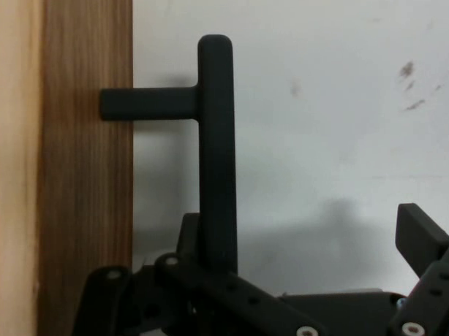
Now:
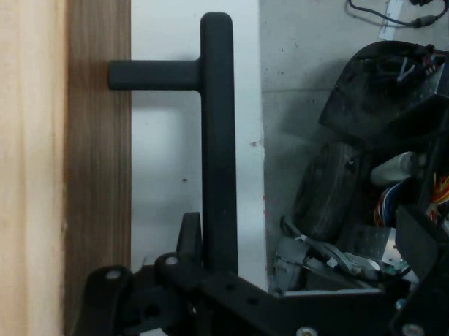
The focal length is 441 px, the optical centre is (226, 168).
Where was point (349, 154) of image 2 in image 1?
out of view
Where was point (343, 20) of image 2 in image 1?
out of view
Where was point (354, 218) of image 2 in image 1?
out of view
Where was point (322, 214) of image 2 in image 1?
out of view
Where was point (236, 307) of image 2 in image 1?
on the gripper
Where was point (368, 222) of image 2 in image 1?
out of view
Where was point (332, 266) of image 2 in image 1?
out of view
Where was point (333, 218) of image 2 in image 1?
out of view
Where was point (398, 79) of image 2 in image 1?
out of view
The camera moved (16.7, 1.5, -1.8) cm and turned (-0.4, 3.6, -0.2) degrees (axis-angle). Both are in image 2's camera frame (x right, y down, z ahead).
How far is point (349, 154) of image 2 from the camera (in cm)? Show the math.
Same point in image 1: out of view, so can't triangulate
Estimated depth: about 65.7 cm
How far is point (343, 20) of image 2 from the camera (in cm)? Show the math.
Same point in image 1: out of view, so can't triangulate
Estimated depth: about 82.5 cm
